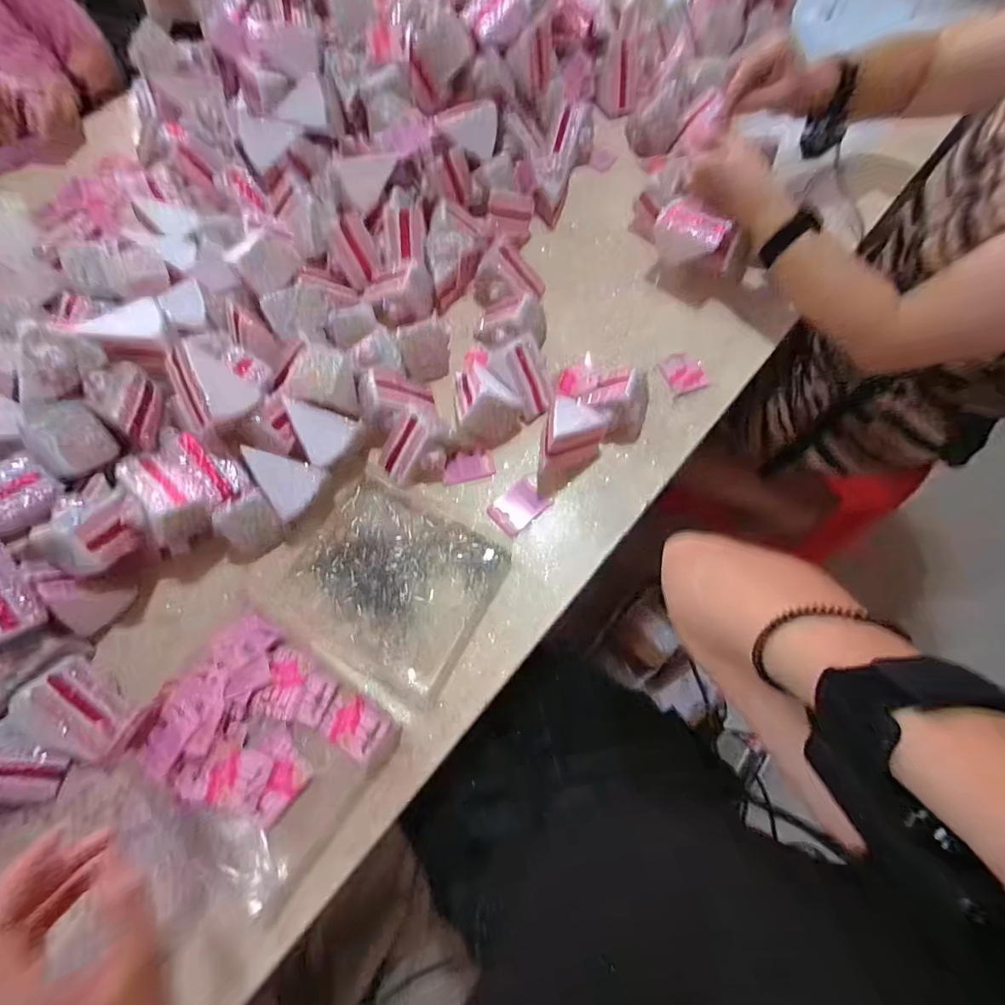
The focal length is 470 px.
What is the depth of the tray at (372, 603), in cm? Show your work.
Opposite edges: (305, 538), (473, 635)
True size ≈ 20.2 cm
Size in the image = √((473 - 305)² + (635 - 538)²) = 194 px
Distance = focal length · true size / size in the image = 470 · 20.2 / 194 = 48.9 cm
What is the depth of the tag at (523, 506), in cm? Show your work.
Opposite edges: (492, 521), (536, 484)
True size ≈ 6.4 cm
Size in the image = √((536 - 492)² + (521 - 484)²) = 57 px
Distance = focal length · true size / size in the image = 470 · 6.4 / 57 = 52.8 cm
